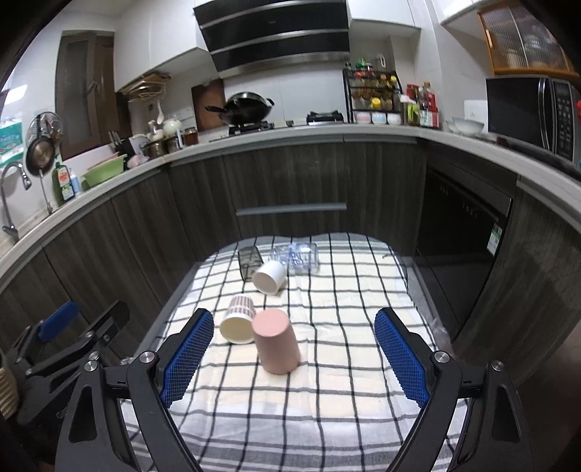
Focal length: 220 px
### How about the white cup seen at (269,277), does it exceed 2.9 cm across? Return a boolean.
True

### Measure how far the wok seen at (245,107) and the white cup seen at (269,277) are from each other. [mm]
1009 mm

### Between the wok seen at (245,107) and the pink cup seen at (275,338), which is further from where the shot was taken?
The wok

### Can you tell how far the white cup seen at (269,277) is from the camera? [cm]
50.4 cm

